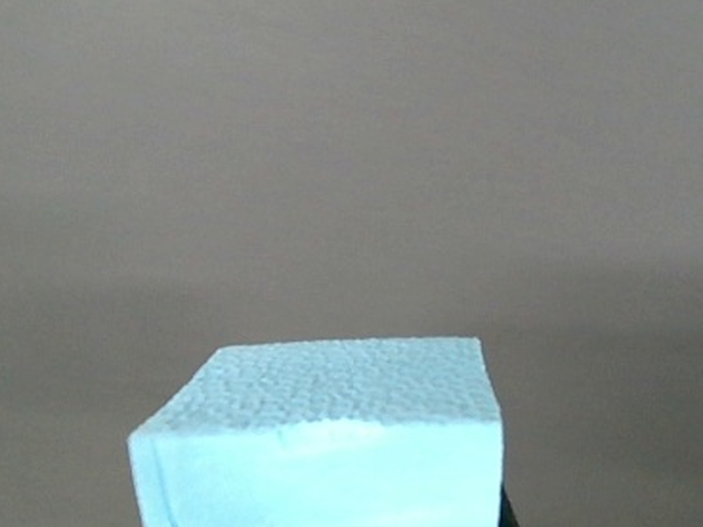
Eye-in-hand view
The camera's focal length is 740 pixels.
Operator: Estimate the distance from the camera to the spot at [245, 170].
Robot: Roughly 37.8 cm from the viewpoint.
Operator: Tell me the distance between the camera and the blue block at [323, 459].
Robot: That's 12.0 cm.
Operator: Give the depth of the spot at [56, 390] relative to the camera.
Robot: 42.2 cm or so.
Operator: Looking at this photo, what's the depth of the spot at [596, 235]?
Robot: Estimated at 36.2 cm.
